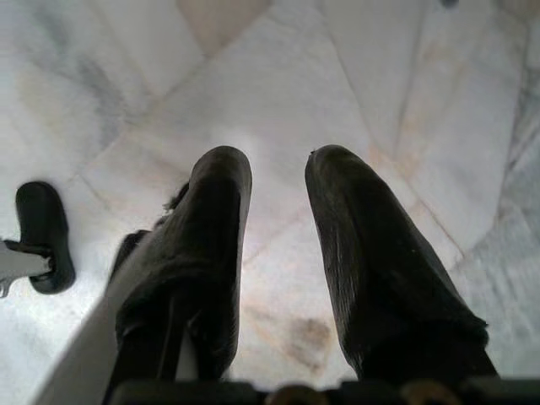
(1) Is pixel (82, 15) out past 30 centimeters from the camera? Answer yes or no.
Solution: Yes
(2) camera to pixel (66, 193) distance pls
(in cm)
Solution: 60.2 centimeters
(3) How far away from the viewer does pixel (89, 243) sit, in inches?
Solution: 24.3 inches
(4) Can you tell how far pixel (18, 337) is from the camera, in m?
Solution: 0.609 meters
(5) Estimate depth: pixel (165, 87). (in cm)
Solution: 60.6 centimeters
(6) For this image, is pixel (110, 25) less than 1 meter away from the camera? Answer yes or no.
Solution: Yes
